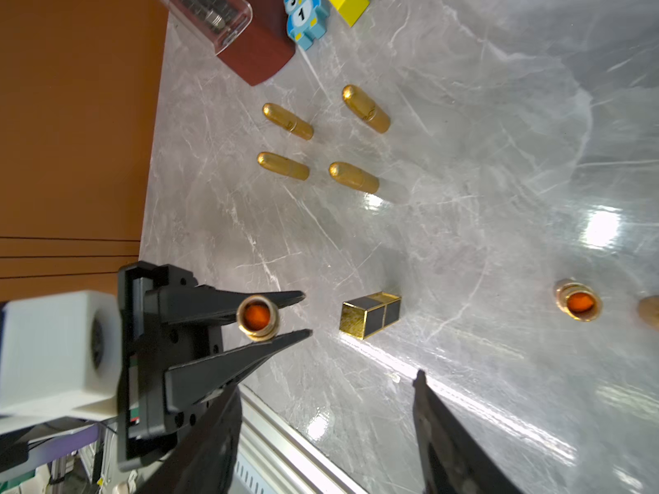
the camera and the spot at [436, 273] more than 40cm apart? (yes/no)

no

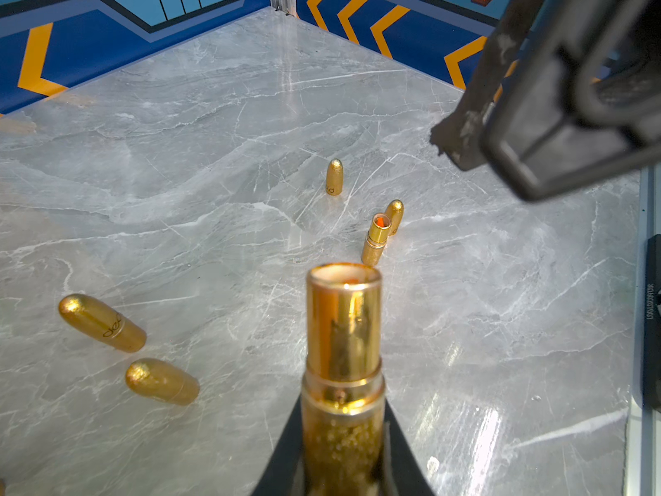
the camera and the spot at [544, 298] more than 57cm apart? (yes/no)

no

